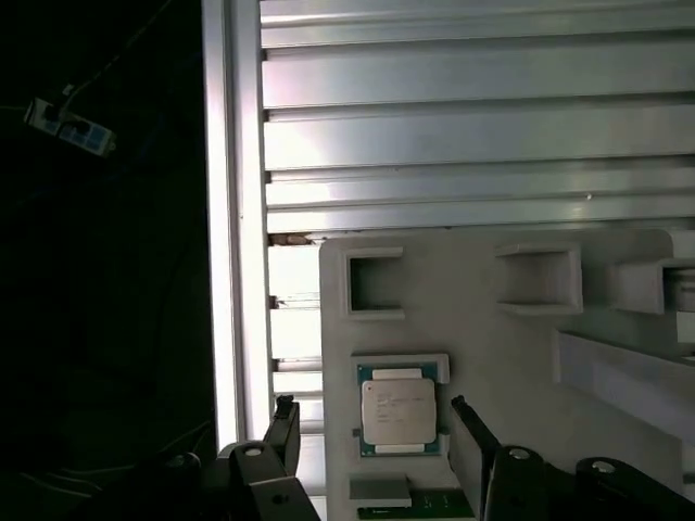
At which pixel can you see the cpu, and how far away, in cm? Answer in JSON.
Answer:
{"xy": [401, 410], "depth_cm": 24.8}

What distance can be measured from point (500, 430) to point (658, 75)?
243 millimetres

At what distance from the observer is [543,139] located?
269 millimetres

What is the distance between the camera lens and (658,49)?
26.7 centimetres

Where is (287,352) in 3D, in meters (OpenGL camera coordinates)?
(-0.037, -0.053, -0.273)

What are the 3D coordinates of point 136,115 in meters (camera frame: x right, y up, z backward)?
(-0.540, 0.396, -1.101)

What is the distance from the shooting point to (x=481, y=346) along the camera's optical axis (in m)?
0.26

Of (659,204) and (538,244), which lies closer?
(538,244)

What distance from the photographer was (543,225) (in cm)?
26.9

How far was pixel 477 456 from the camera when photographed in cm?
11.5

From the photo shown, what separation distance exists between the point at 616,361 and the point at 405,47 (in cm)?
21.8

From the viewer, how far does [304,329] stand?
27.3 centimetres

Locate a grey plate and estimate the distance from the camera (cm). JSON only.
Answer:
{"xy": [510, 370], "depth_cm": 26.2}

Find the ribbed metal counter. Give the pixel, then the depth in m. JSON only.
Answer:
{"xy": [467, 130], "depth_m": 0.271}

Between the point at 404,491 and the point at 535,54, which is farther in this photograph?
the point at 535,54

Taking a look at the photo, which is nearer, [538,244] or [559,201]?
[538,244]

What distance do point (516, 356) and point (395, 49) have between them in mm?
207

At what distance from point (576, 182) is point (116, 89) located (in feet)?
3.89

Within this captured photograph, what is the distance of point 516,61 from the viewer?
270 mm

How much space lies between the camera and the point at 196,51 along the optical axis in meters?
1.10
